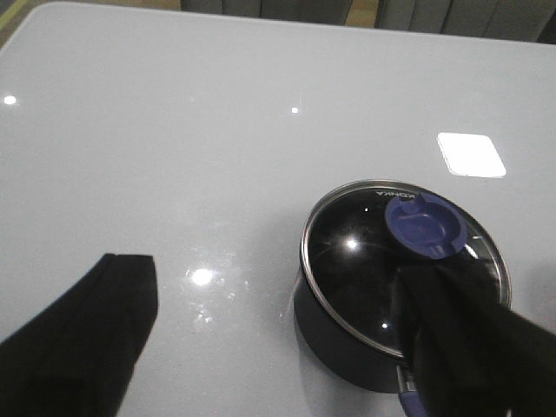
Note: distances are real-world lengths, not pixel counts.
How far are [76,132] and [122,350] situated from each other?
1.704ft

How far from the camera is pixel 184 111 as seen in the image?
591 millimetres

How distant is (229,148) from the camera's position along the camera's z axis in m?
0.552

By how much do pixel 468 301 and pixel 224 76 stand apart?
61.4 cm

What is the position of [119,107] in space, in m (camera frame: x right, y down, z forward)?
(-0.217, -0.111, 0.582)

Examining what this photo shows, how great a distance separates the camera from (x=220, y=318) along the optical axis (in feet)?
1.310

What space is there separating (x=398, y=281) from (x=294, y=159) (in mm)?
449

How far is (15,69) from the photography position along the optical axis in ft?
2.008

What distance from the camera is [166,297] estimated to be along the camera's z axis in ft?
1.336

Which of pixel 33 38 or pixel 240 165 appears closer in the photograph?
pixel 240 165

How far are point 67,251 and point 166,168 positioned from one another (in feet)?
0.478

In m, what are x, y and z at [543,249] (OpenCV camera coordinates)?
(0.303, 0.069, 0.492)

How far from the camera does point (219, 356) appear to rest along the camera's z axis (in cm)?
37.6

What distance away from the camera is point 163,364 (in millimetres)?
367

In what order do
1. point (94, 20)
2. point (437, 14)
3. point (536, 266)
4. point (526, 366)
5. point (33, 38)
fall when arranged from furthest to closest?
point (437, 14) → point (94, 20) → point (33, 38) → point (536, 266) → point (526, 366)

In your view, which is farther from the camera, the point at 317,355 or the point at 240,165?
the point at 240,165

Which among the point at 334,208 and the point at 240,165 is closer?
the point at 334,208

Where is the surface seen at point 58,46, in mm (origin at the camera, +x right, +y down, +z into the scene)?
(-338, -219, 660)

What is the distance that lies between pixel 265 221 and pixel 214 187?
0.257 feet

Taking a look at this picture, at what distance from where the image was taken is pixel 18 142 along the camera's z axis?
0.521 metres

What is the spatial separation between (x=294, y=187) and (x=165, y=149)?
0.170 metres

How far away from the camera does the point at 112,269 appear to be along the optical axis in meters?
0.100

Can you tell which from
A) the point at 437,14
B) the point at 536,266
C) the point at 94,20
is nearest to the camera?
the point at 536,266
